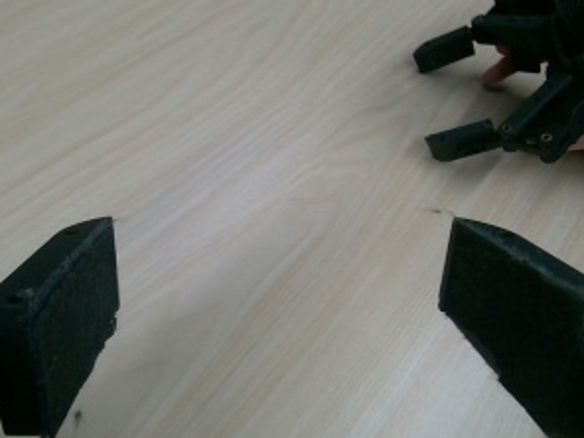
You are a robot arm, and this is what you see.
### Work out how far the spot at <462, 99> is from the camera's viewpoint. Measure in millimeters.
350 mm

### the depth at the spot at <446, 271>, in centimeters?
9.8 cm

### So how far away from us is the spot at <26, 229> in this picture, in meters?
0.221 m

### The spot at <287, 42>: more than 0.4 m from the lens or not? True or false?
False

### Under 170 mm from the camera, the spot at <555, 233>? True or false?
False

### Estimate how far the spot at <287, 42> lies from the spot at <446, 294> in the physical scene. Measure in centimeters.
29.0 cm

